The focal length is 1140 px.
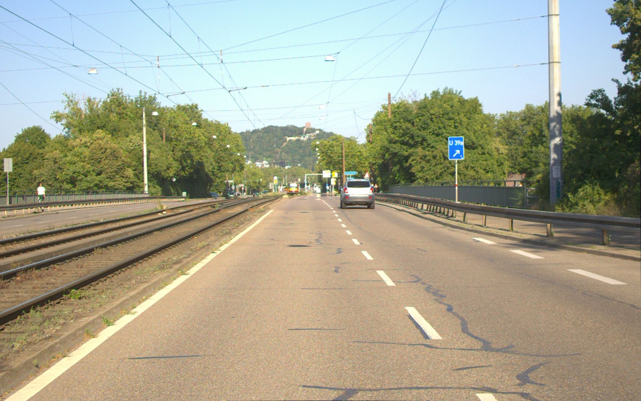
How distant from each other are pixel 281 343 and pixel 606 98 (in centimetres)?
3727

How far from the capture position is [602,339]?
11363 mm

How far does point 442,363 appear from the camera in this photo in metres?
9.81

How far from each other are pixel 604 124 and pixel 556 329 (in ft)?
99.8

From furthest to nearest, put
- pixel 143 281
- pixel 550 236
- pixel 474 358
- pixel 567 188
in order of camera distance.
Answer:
pixel 567 188 > pixel 550 236 > pixel 143 281 > pixel 474 358

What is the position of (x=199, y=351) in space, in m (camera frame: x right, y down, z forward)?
(-1.08, 1.40, 10.42)

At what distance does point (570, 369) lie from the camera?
952 centimetres

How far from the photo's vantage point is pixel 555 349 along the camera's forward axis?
10740mm

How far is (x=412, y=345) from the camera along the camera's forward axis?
11.0 m

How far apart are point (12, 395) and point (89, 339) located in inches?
111

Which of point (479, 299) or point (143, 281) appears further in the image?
point (143, 281)

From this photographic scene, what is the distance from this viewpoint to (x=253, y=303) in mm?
14587

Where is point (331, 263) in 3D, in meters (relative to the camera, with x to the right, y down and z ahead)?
(0.25, 1.27, 22.03)

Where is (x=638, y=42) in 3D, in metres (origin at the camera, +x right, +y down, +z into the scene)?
(9.88, -4.72, 35.27)

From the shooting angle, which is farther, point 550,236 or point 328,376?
point 550,236

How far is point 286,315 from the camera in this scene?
13.3m

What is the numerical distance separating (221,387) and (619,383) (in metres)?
3.05

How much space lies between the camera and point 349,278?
18583 millimetres

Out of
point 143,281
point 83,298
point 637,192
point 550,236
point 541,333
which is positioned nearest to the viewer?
point 541,333

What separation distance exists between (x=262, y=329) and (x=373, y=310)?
215cm

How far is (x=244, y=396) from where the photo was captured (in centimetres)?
822

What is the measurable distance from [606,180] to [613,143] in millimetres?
5829

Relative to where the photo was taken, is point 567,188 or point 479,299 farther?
point 567,188
